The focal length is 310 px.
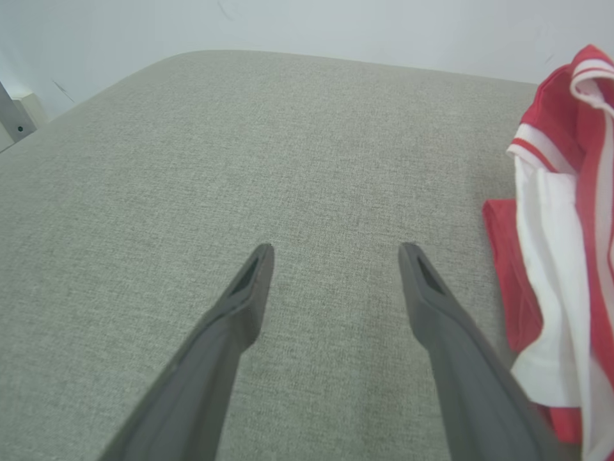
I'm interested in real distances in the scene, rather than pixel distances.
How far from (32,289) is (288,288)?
136 mm

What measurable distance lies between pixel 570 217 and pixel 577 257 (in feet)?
0.063

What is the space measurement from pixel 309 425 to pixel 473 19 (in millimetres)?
650

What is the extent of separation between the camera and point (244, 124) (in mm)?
264

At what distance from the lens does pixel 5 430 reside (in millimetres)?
127

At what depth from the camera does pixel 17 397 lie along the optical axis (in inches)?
5.32

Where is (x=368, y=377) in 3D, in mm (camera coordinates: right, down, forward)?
(27, 65, 133)

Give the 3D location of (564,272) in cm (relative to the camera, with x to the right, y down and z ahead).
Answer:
(11.0, 1.8, 12.1)

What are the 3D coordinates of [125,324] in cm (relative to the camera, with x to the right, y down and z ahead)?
(-8.9, 4.6, 15.6)

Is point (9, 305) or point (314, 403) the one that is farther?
point (9, 305)

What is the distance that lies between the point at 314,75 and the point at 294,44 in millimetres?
322

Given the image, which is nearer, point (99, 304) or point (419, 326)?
point (419, 326)

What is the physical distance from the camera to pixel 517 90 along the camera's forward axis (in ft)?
1.068

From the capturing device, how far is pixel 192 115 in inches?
11.02

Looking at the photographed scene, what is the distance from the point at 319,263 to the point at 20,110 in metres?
0.944

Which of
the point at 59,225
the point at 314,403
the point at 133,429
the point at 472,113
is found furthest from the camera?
the point at 472,113

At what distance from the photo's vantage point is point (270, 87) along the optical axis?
323mm

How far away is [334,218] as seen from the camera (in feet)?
0.618

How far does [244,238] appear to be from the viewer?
0.182 meters

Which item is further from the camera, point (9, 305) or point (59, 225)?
point (59, 225)

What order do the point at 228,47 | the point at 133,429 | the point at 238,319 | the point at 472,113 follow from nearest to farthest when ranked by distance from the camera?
the point at 133,429, the point at 238,319, the point at 472,113, the point at 228,47

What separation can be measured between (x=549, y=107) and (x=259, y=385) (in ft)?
0.645

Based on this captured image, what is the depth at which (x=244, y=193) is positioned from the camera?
206mm
